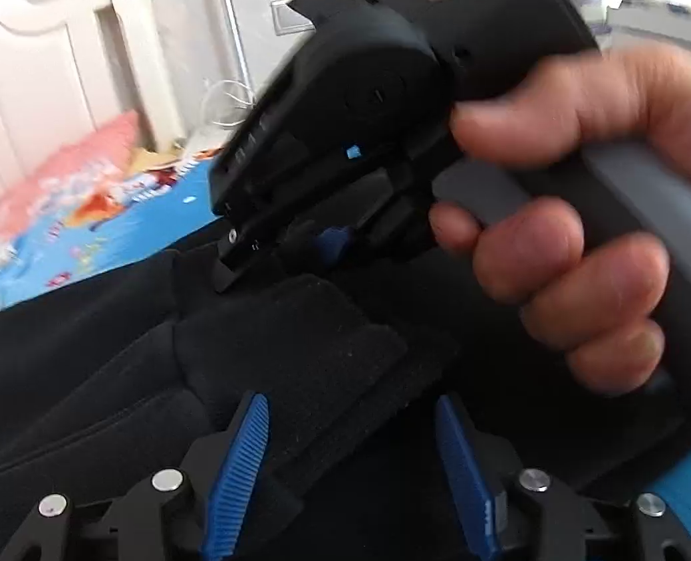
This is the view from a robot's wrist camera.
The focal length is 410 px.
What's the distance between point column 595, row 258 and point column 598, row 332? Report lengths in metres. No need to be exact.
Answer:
0.02 metres
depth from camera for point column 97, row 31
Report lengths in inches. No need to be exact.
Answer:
26 inches
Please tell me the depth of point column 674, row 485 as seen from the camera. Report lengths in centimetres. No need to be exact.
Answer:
11 centimetres
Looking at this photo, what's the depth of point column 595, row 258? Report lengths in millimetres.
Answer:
81 millimetres
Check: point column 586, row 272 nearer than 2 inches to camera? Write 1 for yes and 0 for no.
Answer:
0
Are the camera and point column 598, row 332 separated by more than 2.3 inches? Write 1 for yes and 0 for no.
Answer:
1
